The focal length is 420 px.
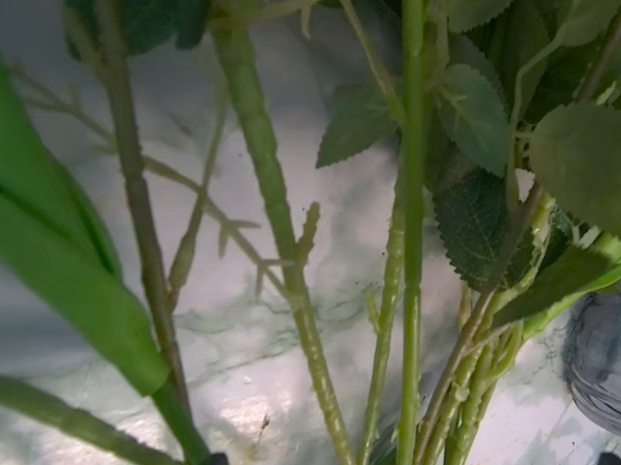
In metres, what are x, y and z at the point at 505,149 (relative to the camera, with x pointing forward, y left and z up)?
(0.124, -0.062, 0.025)

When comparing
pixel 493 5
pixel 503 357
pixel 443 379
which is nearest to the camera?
pixel 493 5

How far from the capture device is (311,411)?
0.535ft

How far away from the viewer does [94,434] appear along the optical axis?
0.428 ft

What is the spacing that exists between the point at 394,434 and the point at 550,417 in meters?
0.15

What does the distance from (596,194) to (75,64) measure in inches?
4.96

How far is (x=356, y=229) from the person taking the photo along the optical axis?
159 millimetres

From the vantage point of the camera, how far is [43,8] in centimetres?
10.9

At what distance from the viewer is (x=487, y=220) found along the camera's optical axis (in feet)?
0.44

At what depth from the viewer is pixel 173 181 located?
0.417 feet

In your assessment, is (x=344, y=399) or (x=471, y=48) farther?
(x=344, y=399)

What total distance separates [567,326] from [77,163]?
0.893 feet

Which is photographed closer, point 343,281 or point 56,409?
point 56,409

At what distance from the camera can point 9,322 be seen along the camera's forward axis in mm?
117

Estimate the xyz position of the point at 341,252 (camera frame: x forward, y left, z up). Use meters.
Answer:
(0.157, -0.013, -0.007)

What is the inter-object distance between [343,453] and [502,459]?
5.53 inches

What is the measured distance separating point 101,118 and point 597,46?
0.13m

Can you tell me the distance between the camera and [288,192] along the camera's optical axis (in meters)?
0.14

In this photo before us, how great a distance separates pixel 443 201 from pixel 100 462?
0.410 ft

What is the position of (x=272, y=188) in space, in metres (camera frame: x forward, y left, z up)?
(0.140, 0.010, 0.013)

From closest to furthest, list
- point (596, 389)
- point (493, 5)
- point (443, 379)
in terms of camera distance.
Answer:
point (493, 5), point (443, 379), point (596, 389)

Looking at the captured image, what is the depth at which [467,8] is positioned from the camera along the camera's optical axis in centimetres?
11.6

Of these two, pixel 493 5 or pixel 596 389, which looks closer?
pixel 493 5
